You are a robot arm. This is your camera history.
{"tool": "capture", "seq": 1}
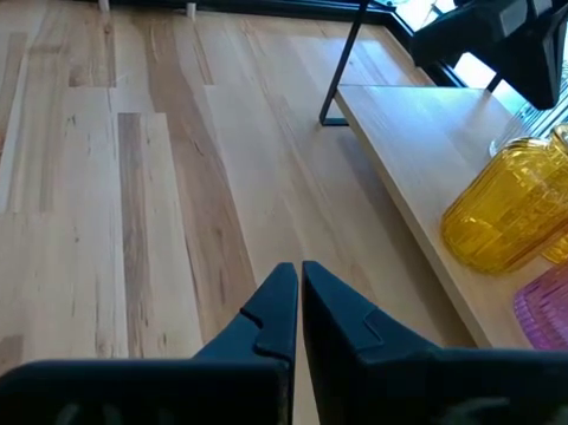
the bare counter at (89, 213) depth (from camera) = 27.6 cm
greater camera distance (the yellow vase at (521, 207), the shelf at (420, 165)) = the shelf
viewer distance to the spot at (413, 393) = 4.2 cm
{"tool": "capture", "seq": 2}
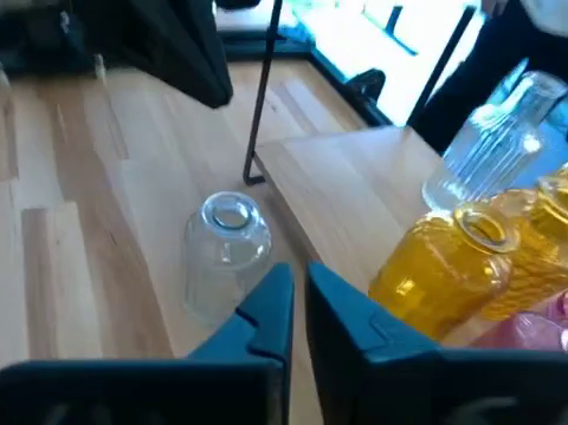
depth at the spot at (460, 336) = 27.1 cm
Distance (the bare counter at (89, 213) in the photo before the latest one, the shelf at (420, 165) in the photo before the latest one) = 26.9 cm
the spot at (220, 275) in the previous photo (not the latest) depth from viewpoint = 27.1 cm
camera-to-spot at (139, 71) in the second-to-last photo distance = 39.7 cm
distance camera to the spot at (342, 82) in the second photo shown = 55.5 cm
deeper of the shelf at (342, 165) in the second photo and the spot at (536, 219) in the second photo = the shelf at (342, 165) in the second photo
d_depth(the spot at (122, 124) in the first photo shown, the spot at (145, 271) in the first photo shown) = 8.4 cm
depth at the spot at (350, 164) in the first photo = 38.2 cm
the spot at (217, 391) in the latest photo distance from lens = 3.5 cm
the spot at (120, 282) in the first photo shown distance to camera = 24.9 cm
